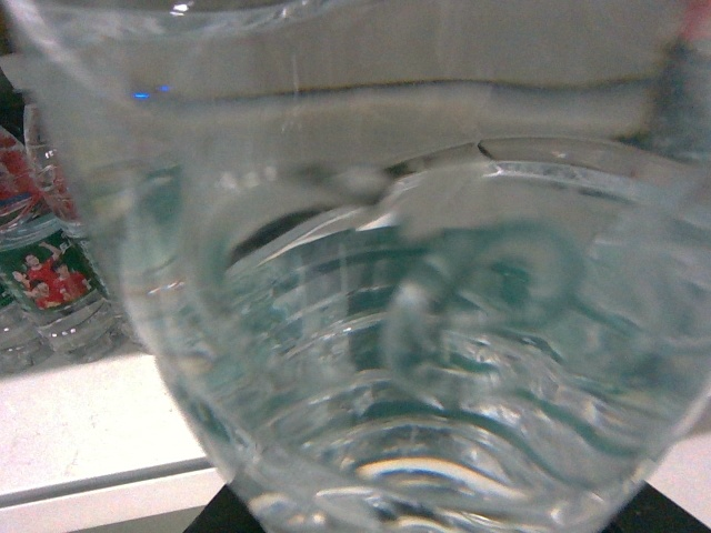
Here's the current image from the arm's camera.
Query: What is the depth value of the spot at pixel (154,503)? Roughly is fine. Say it as you would aloud.
Result: Two hundred eighty-three millimetres
Query: Depth reading at the spot at pixel (30,509)? Roughly is fine. Say it as you would aloud.
Result: Two hundred eighty-nine millimetres
Query: Give me the range from the camera to the spot at pixel (78,459). Roughly is fine. Say it as you would aloud.
Result: Three hundred sixteen millimetres
Query: What's the distance between the spot at pixel (154,503) and the spot at pixel (73,408)? Roughly is fine. Say it as you would aloud.
Result: One hundred twenty-four millimetres
Query: the depth at the spot at pixel (73,408)? Roughly is fine. Say it as you would aloud.
Result: Three hundred forty-nine millimetres
Query: In the actual world, the spot at pixel (30,509) is how far from the spot at pixel (78,459)? Roughly is fine. Say it as you would aloud.
Result: Thirty-seven millimetres
Query: camera to the spot at pixel (6,459) distance pls
Roughly is fine. Say it as you would aloud.
Result: Three hundred ten millimetres
